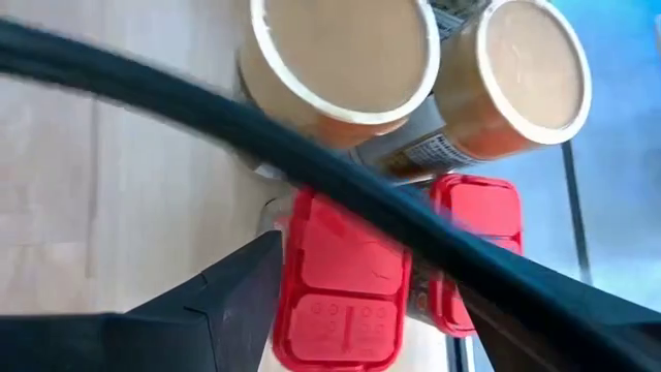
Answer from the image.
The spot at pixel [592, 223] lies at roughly 65.3 in from the camera.
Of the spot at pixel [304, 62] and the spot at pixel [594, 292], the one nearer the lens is the spot at pixel [594, 292].
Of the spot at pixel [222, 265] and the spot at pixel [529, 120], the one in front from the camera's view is the spot at pixel [222, 265].
